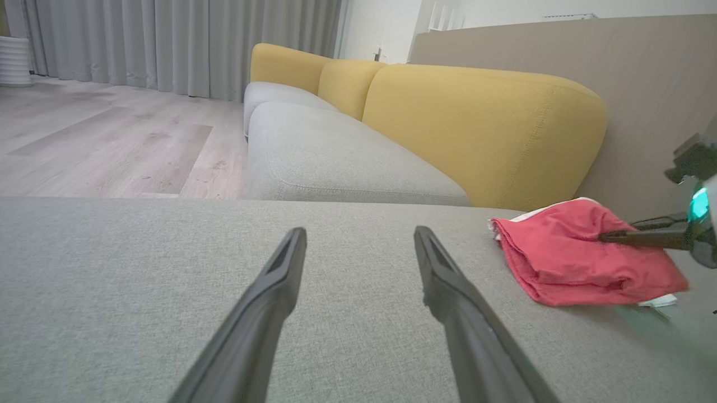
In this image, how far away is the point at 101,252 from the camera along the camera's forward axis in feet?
0.733

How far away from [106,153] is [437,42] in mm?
1782

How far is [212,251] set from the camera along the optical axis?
251 millimetres

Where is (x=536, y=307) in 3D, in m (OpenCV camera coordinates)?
(0.182, 0.096, 0.274)

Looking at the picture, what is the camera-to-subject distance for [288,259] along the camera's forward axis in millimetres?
85

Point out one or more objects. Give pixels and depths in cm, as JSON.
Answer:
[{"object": "garment", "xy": [572, 263], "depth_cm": 29.3}, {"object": "yellow backrest", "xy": [482, 129], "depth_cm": 79.3}]

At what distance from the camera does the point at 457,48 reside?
4.402 ft

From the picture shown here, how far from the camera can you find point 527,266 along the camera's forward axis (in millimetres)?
313

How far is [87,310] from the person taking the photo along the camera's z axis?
0.568 feet

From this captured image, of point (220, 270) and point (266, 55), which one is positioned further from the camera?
point (266, 55)

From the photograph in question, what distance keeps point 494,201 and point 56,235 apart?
33.12 inches

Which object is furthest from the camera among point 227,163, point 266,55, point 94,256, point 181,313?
point 266,55

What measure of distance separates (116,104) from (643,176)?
10.057ft

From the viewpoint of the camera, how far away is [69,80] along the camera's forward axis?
2.526 m

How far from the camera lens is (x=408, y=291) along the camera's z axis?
25.4 centimetres

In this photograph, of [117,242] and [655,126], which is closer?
[117,242]

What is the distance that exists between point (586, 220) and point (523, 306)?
0.157m

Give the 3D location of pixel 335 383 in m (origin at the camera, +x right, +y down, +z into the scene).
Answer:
(-0.014, 0.106, 0.168)
